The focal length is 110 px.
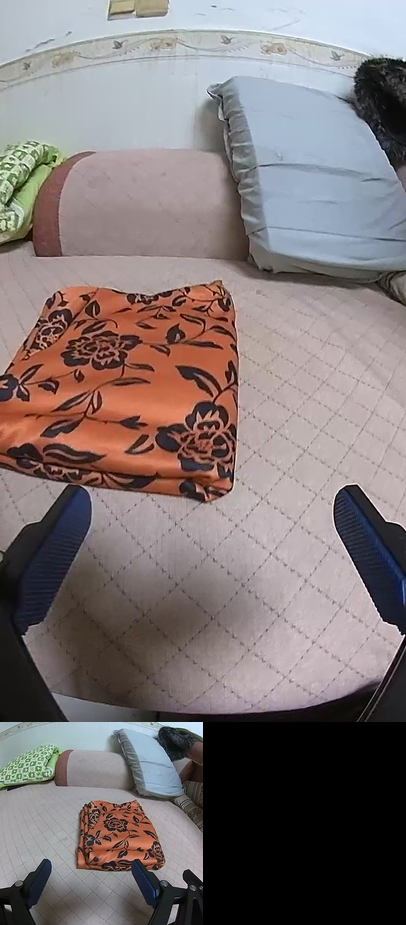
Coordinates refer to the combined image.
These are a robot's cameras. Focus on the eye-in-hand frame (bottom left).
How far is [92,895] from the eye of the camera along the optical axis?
0.671ft

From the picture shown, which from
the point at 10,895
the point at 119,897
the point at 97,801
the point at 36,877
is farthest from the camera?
the point at 97,801

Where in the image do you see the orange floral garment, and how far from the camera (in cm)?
[119,835], 29.3 cm

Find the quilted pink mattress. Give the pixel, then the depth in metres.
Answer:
[17,823], 0.337 metres

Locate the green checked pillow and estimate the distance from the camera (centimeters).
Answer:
(26, 765), 53.9 centimeters

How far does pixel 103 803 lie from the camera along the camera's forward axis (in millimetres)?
400

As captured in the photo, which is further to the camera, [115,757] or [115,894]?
[115,757]

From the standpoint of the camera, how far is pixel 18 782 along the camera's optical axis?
0.550 meters

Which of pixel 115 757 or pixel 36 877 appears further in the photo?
pixel 115 757

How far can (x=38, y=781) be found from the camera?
61.5cm

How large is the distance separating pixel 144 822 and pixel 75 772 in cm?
51.1

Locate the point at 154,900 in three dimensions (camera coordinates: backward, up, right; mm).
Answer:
(-62, -55, 40)

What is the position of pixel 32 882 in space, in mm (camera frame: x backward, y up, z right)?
(-64, -43, -50)

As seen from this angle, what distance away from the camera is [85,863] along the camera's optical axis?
24.6 cm

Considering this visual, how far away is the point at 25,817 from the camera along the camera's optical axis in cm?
36.7

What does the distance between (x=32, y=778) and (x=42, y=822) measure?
422mm

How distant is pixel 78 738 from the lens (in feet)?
2.295

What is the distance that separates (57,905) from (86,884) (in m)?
0.080

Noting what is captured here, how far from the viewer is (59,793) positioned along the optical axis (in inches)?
21.66

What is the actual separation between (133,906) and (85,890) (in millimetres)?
113
